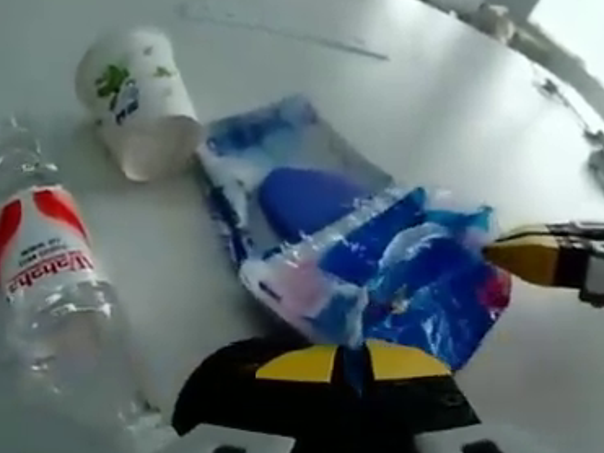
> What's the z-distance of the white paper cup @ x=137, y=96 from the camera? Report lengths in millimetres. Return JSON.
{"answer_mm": 163}
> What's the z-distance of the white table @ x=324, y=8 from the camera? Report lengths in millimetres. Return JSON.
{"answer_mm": 507}
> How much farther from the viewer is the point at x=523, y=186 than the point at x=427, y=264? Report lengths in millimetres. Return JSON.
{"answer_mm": 182}
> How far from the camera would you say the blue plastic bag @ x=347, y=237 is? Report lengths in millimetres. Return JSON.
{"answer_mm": 189}
